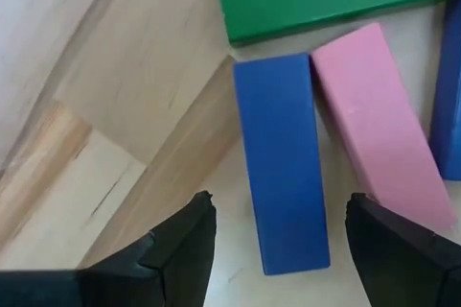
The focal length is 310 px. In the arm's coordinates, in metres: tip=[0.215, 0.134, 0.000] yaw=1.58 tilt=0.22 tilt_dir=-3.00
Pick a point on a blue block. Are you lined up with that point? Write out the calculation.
Blue block: pixel (279, 159)
Going straight down, the gripper lands at: (282, 206)
Gap right in the picture ≈ -0.001 m
Gap up in the picture ≈ 0.017 m
Picture right, in the arm's axes = (cos(yaw), sin(yaw)) = (cos(1.58), sin(1.58)) = (-0.009, 1.000)
Picture up, in the arm's axes = (-sin(yaw), cos(yaw)) = (-1.000, -0.009)
Move = gap right · picture right + gap up · picture up = -0.001 · (-0.009, 1.000) + 0.017 · (-1.000, -0.009) = (-0.017, -0.001) m
New position = tip + move = (0.215, 0.134) + (-0.017, -0.001) = (0.198, 0.133) m
Length of the move = √((-0.017)² + (-0.001)²) = 0.017 m
Lined up (within 0.02 m)? 0.017 < 0.02, so yes
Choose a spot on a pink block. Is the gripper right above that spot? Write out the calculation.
Pink block: pixel (380, 121)
Going straight down, the gripper lands at: (282, 206)
Gap right in the picture ≈ 0.031 m
Gap up in the picture ≈ 0.030 m
Picture right, in the arm's axes = (cos(yaw), sin(yaw)) = (cos(1.58), sin(1.58)) = (-0.009, 1.000)
Picture up, in the arm's axes = (-sin(yaw), cos(yaw)) = (-1.000, -0.009)
Move = gap right · picture right + gap up · picture up = 0.031 · (-0.009, 1.000) + 0.030 · (-1.000, -0.009) = (-0.030, 0.031) m
New position = tip + move = (0.215, 0.134) + (-0.030, 0.031) = (0.185, 0.165) m
Length of the move = √((-0.030)² + 0.031²) = 0.043 m
Lined up (within 0.02 m)? 0.043 ≥ 0.02, so no
